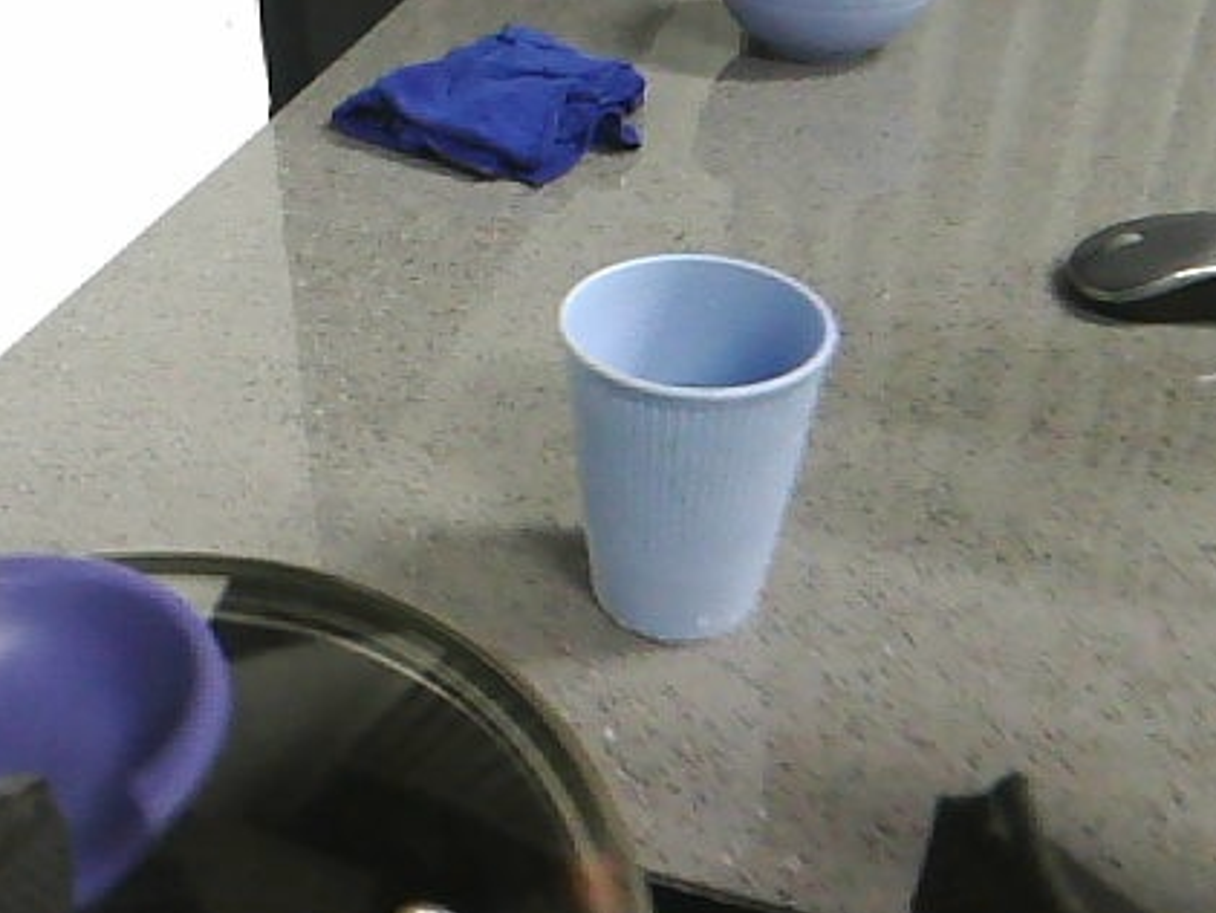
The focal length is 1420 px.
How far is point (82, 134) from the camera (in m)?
0.651
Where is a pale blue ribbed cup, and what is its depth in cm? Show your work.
Position in the image: (700, 353)
Endpoints: (689, 255), (734, 627)
Size in the image = √((734 − 689)² + (627 − 255)²) = 375 px
Physical size ≈ 12.3 cm
Distance = focal length × physical size / size in the image = 1420 × 12.3 / 375 = 46.6 cm
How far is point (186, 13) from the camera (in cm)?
72.5
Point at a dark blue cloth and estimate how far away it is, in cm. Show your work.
Position in the image: (512, 105)
Endpoints: (394, 69), (638, 138)
Size in the image = √((638 − 394)² + (138 − 69)²) = 254 px
Physical size ≈ 14.2 cm
Distance = focal length × physical size / size in the image = 1420 × 14.2 / 254 = 79.4 cm
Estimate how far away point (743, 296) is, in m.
0.457
